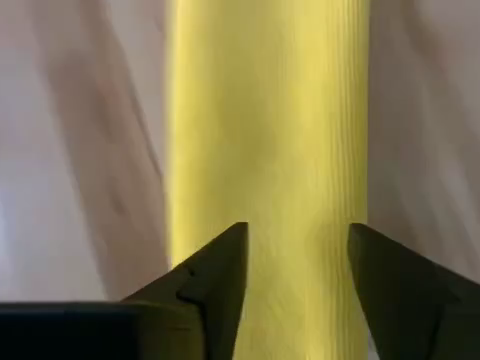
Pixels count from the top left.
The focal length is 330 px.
Given the gripper's current pointing direction, how far ahead of the fingertips is the yellow towel at (268, 71), in cm? Answer in JSON.

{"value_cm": 5.8}

The yellow towel at (268, 71) relative to the end effector axis, up/down, as seen from the wrist camera, in cm? Answer in JSON. Positive means up.

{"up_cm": 5.3}

With respect to the gripper, is the yellow towel at (268, 71) located on the left or on the right? Answer in JSON.

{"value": "left"}

